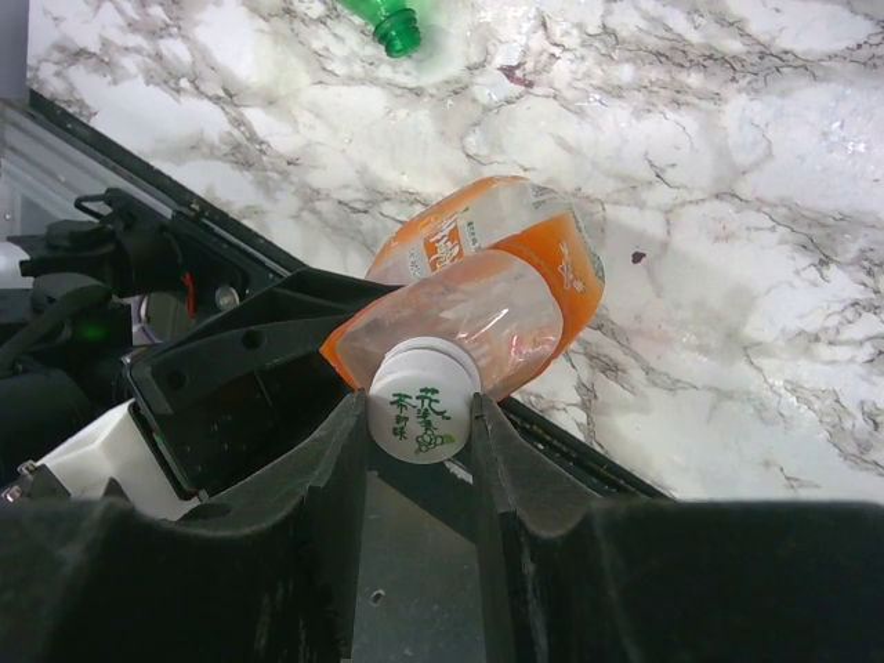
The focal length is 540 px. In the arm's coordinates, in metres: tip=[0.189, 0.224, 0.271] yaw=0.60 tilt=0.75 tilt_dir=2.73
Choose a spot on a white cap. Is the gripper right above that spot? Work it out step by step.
White cap: at (424, 383)
Going straight down, the gripper lands at: (425, 406)
Offset right in the picture ≈ 0.001 m
Offset up in the picture ≈ 0.007 m
Picture right, in the arm's axes = (cos(yaw), sin(yaw)) = (cos(0.60), sin(0.60)) = (0.825, 0.565)
Picture up, in the arm's axes = (-sin(yaw), cos(yaw)) = (-0.565, 0.825)
Move = offset right × picture right + offset up × picture up = 0.001 × (0.825, 0.565) + 0.007 × (-0.565, 0.825) = (-0.003, 0.006) m
New position = tip + move = (0.189, 0.224) + (-0.003, 0.006) = (0.186, 0.230) m
Length of the move = √((-0.003)² + 0.006²) = 0.007 m
Lined up (within 0.02 m)? 0.007 < 0.02, so yes
